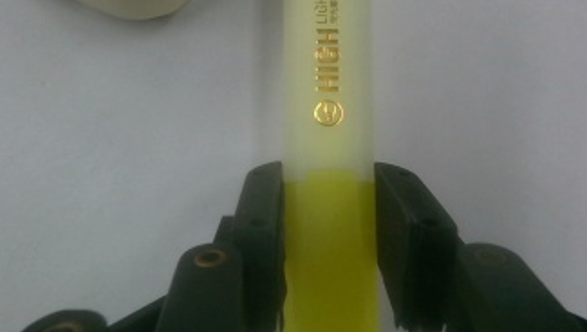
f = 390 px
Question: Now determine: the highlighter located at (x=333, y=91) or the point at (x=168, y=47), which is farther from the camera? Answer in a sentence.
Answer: In this photo, of the highlighter located at (x=333, y=91) and the point at (x=168, y=47), the more distant one is the point at (x=168, y=47).

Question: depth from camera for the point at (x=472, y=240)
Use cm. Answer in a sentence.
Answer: The distance between the camera and the point at (x=472, y=240) comes out to 11.9 centimeters.

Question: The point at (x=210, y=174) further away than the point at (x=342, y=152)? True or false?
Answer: True

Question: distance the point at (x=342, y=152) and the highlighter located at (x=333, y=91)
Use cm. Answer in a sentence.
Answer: The vector from the point at (x=342, y=152) to the highlighter located at (x=333, y=91) has a length of 1.5 centimeters.

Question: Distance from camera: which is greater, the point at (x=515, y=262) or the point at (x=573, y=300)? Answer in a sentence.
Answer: Of the point at (x=515, y=262) and the point at (x=573, y=300), the one with the larger depth is the point at (x=573, y=300).

